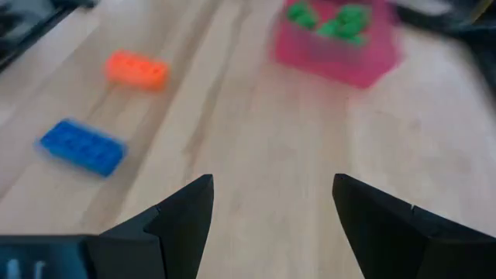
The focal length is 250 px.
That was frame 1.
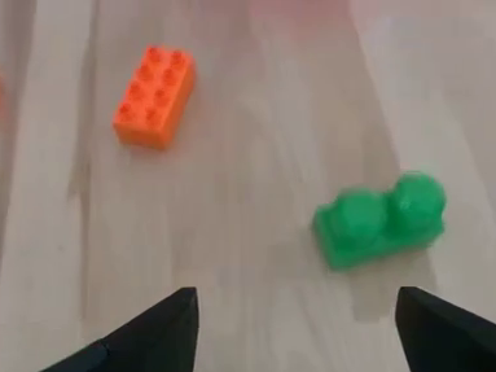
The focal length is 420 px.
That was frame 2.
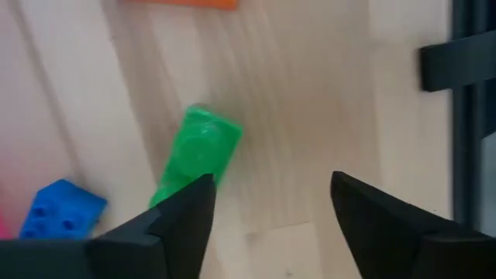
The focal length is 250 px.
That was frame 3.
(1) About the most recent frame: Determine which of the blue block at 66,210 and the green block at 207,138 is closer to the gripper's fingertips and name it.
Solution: green block
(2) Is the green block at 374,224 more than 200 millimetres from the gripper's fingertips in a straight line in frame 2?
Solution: no
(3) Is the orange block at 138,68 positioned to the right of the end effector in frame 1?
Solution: no
